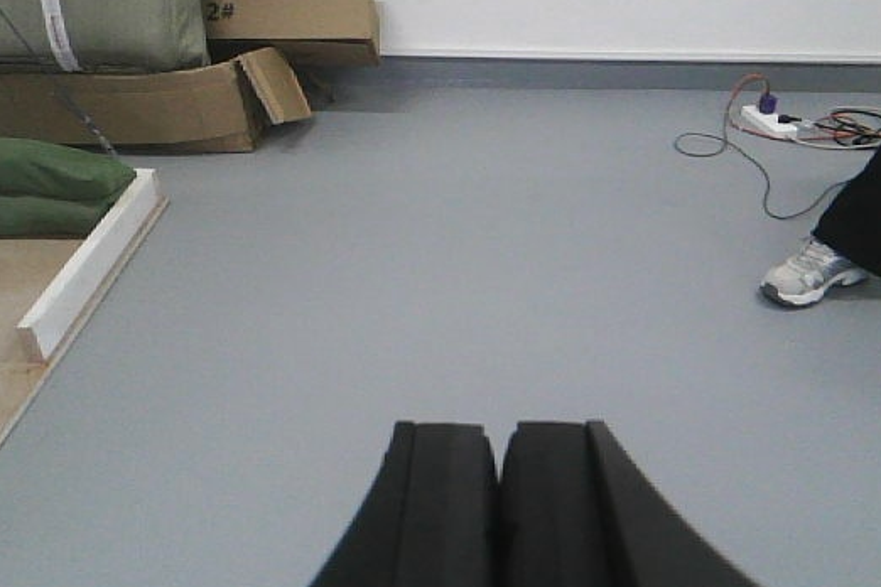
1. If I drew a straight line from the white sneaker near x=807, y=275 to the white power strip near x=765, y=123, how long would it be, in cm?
about 95.4 centimeters
